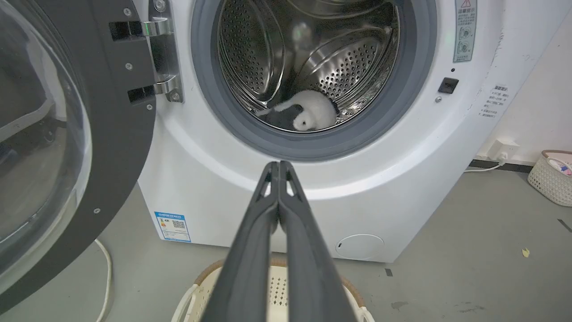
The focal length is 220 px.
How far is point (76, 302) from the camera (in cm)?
44.6
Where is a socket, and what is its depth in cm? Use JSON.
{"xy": [503, 146], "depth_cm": 91.9}
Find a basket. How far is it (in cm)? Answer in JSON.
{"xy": [191, 305], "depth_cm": 35.2}
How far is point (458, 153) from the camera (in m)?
0.355
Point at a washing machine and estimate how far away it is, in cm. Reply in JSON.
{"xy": [141, 78], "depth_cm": 27.1}
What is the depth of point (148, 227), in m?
0.602
